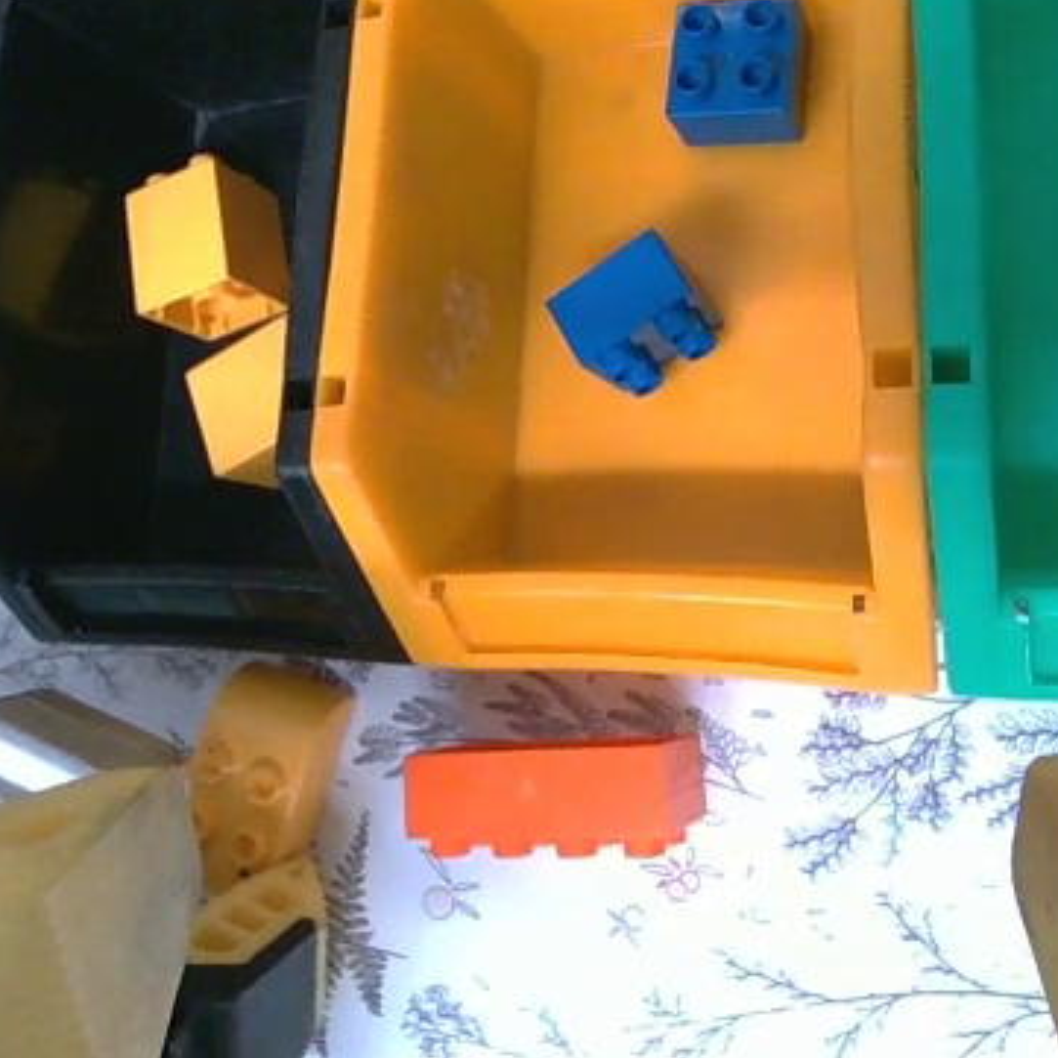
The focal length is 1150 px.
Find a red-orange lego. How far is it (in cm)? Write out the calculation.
Pixel: (555, 795)
Opposite edges: (402, 808), (703, 792)
Size in the image = sqrt((703 - 402)^2 + (808 - 792)^2) = 301 px
Physical size ≈ 7.0 cm
Distance from the camera = focal length * physical size / size in the image = 1150 * 7.0 / 301 = 26.7 cm
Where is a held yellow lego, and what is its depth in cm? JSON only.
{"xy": [271, 763], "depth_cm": 28.4}
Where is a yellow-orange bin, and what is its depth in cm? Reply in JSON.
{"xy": [643, 616], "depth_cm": 24.2}
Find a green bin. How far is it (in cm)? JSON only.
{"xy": [1053, 265], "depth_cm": 26.5}
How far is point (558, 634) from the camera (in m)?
0.251
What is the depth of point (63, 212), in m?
0.320
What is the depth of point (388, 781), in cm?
30.1
